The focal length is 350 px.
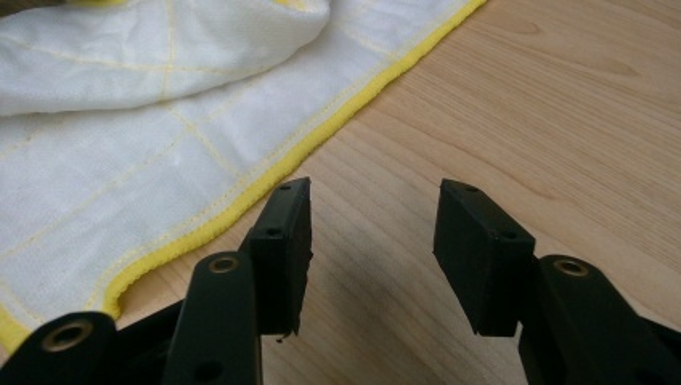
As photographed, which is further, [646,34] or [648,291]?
[646,34]

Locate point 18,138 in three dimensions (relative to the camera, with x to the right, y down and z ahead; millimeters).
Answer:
(-138, -23, 149)

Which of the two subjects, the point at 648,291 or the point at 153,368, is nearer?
the point at 153,368

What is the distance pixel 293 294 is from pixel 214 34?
133mm

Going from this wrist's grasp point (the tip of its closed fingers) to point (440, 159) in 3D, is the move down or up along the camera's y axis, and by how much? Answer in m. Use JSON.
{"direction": "up", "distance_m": 0.020}

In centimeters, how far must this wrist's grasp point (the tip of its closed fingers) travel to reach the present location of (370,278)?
2.5

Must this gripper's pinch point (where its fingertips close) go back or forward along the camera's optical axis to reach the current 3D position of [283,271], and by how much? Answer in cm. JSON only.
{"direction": "back", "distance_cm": 4.0}

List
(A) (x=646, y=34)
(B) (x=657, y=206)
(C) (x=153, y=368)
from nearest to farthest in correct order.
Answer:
(C) (x=153, y=368), (B) (x=657, y=206), (A) (x=646, y=34)

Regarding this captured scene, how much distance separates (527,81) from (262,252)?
15.9 cm

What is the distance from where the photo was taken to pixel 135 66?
6.48 inches

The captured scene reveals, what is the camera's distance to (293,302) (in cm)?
7.4

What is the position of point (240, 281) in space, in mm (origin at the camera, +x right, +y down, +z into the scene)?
(-18, 17, 65)

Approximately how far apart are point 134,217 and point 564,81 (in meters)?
0.201

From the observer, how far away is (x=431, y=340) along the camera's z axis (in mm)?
111

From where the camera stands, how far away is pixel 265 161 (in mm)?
144

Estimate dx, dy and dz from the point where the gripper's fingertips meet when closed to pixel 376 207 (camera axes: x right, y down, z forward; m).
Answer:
(0.005, -0.001, 0.022)

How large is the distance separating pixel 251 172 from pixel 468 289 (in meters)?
0.095

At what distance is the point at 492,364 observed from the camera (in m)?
0.108

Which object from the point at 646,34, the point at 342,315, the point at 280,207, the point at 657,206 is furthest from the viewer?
the point at 646,34

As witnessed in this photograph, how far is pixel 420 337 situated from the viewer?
0.112 metres

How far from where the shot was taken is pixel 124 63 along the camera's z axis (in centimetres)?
16.7

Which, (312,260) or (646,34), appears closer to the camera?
(312,260)

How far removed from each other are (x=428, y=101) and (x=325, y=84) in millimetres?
49

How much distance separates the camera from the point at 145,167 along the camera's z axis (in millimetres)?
142

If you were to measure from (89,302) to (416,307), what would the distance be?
10.9 cm

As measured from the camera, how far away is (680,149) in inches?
5.86

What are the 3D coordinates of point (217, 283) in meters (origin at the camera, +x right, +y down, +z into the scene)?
(-0.023, 0.017, 0.064)
